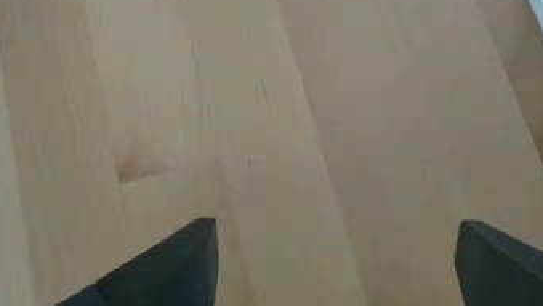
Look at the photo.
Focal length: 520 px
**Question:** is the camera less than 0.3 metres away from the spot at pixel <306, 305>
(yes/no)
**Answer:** Yes.

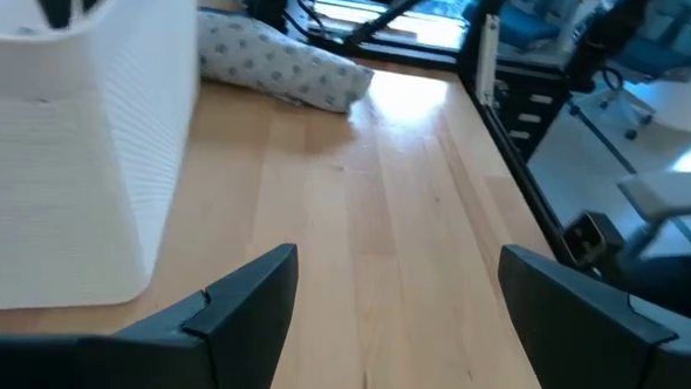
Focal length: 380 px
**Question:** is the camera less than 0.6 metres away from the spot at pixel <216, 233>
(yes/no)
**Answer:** Yes.

